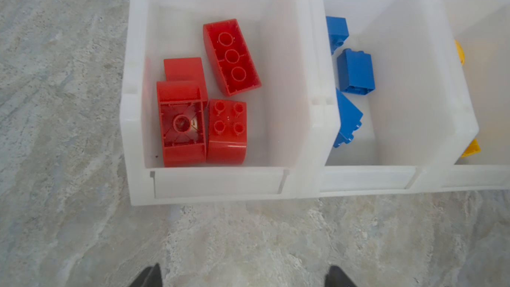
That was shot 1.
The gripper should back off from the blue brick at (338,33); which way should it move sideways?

left

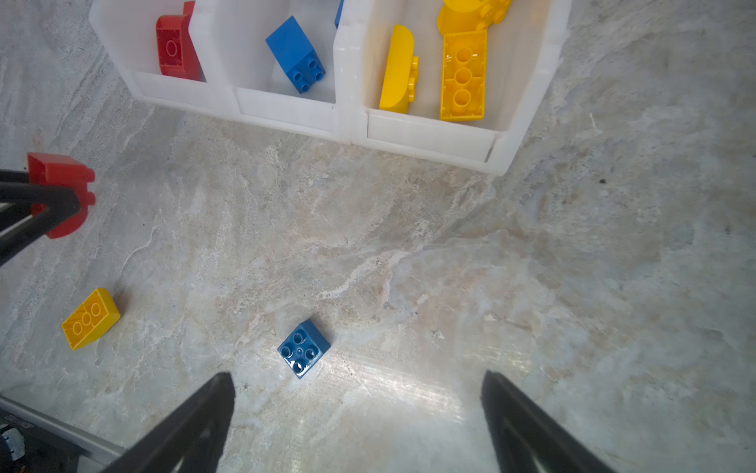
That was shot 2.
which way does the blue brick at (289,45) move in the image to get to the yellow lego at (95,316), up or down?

down

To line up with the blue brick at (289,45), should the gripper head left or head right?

left

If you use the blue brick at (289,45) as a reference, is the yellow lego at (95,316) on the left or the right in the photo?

left

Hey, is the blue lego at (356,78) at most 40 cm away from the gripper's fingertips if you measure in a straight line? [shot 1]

yes

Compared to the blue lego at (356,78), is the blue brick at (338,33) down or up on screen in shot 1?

up

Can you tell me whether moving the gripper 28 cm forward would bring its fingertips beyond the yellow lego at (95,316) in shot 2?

yes

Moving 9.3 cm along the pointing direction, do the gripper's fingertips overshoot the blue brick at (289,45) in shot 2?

no

